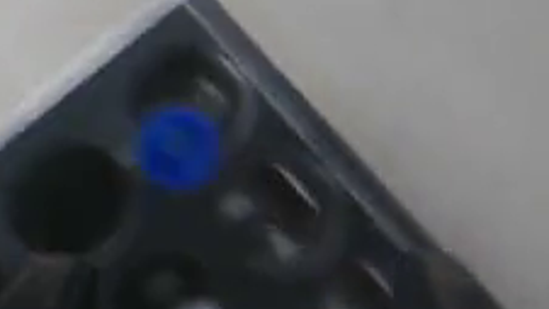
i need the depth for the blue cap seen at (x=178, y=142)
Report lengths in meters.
0.167m

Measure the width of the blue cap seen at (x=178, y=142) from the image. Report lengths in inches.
0.5in

